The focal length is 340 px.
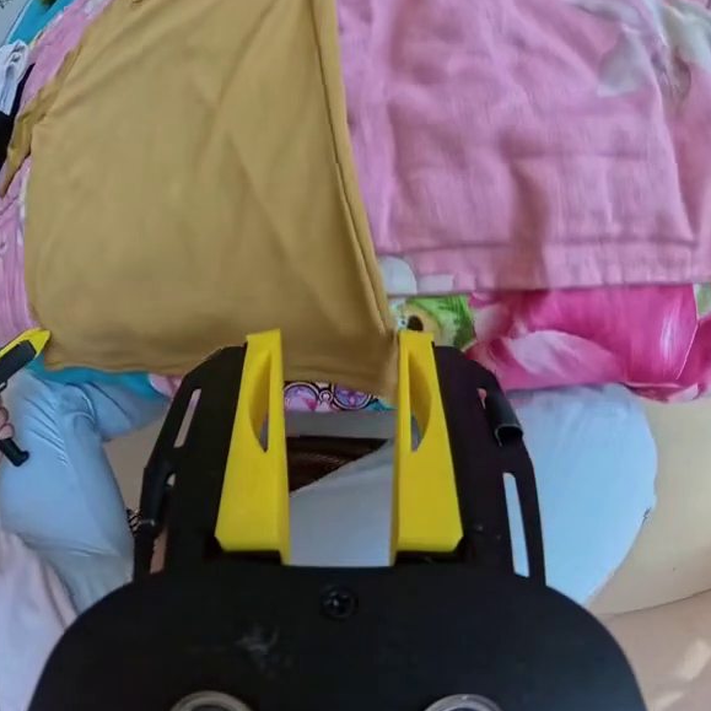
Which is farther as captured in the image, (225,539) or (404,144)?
(404,144)

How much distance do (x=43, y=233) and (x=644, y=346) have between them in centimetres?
56.6

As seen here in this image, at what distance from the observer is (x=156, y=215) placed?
0.766 ft

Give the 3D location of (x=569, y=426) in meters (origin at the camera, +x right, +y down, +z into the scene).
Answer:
(0.121, 0.041, 0.172)

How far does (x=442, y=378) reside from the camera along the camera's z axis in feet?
0.314

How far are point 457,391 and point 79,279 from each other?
374mm

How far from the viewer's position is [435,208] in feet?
0.544

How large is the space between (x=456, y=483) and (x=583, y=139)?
0.170 m

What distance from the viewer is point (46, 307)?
31.0 centimetres

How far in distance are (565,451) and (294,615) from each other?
17.7cm

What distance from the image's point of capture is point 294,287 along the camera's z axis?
212 millimetres

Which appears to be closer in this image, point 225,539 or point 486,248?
point 225,539

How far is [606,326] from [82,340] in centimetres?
46.6

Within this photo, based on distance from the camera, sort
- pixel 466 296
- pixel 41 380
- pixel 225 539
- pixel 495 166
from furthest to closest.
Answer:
1. pixel 41 380
2. pixel 466 296
3. pixel 495 166
4. pixel 225 539

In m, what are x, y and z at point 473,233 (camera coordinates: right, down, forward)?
(0.061, -0.061, 0.163)

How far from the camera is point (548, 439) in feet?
0.565

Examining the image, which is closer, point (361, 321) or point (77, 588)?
point (361, 321)

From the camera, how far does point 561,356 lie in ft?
0.532

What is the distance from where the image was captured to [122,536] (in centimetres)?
37.2

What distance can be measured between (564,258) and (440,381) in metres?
0.108

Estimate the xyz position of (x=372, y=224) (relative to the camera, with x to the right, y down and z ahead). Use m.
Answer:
(0.010, -0.072, 0.180)

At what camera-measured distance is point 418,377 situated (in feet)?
0.321

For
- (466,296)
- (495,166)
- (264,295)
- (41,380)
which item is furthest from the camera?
(41,380)
